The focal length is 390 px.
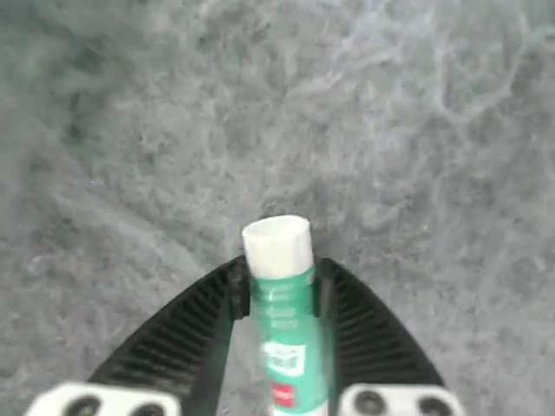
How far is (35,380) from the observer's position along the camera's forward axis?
15.7 centimetres

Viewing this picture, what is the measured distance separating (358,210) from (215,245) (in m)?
0.053

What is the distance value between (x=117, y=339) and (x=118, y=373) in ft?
0.247

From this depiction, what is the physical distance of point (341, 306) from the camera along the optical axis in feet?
0.360

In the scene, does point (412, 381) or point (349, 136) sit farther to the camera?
point (349, 136)

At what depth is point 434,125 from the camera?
12.9 centimetres

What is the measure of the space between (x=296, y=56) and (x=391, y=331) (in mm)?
86

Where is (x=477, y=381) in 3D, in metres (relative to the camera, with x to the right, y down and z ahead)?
(0.076, 0.069, 0.156)

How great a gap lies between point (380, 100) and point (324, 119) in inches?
0.74

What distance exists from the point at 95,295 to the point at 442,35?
0.149m

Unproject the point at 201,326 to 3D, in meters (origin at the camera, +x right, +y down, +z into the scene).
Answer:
(-0.022, 0.030, 0.101)

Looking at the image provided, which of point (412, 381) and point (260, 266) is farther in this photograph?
point (260, 266)

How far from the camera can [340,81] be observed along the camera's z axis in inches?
4.96

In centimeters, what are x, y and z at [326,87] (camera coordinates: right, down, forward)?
(1.3, -3.9, 12.6)

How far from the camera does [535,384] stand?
156 mm

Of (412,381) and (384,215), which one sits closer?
(412,381)

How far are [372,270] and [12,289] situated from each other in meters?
0.133

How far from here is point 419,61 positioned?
0.124 m

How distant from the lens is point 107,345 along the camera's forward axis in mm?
151

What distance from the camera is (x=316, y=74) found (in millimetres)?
125

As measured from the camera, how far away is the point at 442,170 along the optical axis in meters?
0.133
